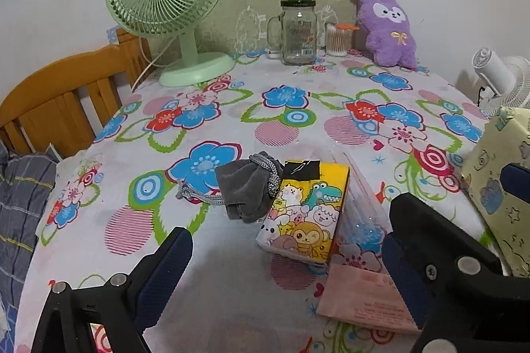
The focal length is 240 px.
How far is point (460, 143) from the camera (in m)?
0.268
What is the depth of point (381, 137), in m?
0.279
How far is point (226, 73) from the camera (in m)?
0.461
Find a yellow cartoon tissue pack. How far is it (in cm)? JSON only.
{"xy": [306, 213], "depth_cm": 16.2}
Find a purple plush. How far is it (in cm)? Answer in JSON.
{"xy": [388, 26], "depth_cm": 45.7}
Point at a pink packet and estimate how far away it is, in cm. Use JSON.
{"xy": [365, 299], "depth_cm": 13.3}
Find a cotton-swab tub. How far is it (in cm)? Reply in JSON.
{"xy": [340, 39], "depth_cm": 50.9}
